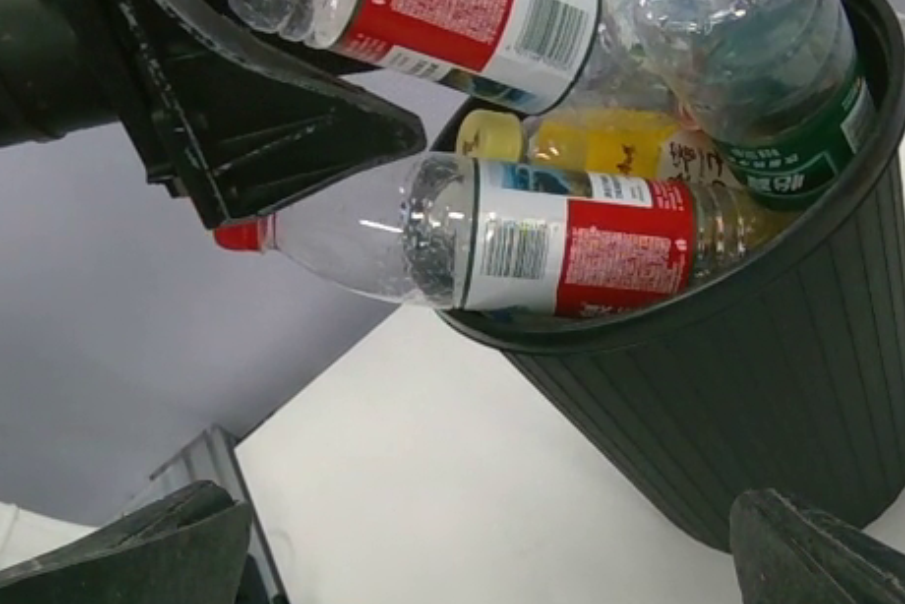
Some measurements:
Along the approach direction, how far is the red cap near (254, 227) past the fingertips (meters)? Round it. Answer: About 0.18 m.
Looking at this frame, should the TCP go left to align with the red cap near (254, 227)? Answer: Yes.
